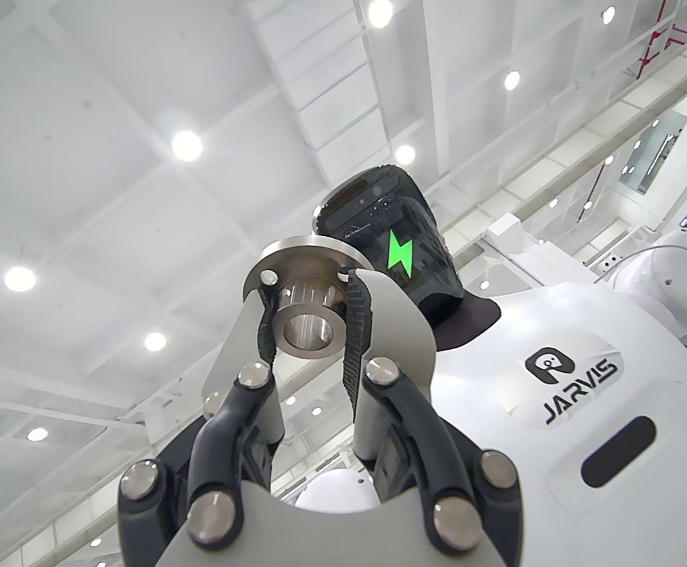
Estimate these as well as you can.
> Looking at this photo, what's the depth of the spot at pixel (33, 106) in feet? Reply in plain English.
The distance from the camera to the spot at pixel (33, 106) is 8.6ft.
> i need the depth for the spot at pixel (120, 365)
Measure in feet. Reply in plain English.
In this image, the depth of the spot at pixel (120, 365) is roughly 14.4ft.
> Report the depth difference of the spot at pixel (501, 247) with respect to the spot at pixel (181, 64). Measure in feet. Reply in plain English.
The difference in camera distance, the spot at pixel (501, 247) minus the spot at pixel (181, 64), is 6.3ft.
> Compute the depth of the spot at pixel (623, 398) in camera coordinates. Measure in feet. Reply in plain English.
The distance from the camera to the spot at pixel (623, 398) is 0.8ft.
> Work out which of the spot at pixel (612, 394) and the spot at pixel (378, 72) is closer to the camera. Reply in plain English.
Looking at the spot at pixel (612, 394) and the spot at pixel (378, 72), what sits nearer the lens is the spot at pixel (612, 394).
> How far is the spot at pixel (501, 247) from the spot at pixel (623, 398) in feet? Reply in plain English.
Between the spot at pixel (501, 247) and the spot at pixel (623, 398), the distance is 16.8ft.
